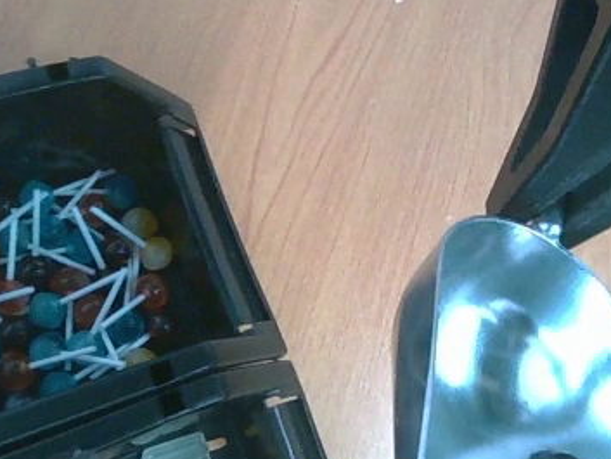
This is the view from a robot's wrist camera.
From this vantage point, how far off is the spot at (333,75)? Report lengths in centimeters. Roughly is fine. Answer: That's 37cm.
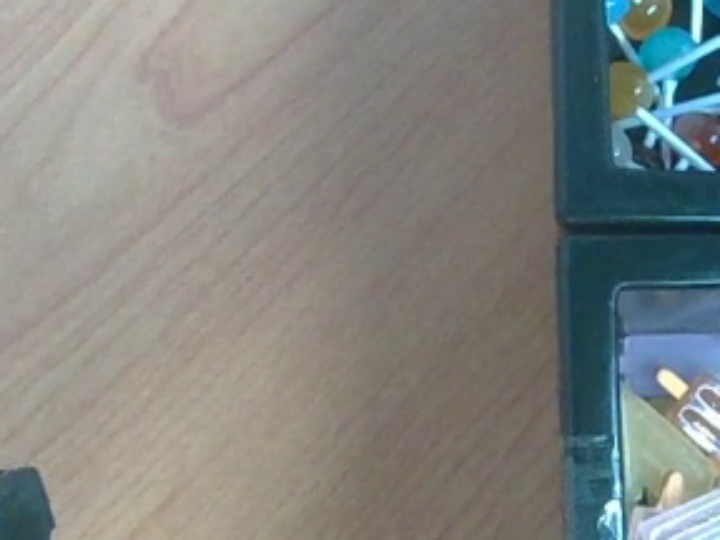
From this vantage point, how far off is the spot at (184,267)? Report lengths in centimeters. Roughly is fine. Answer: That's 25cm.
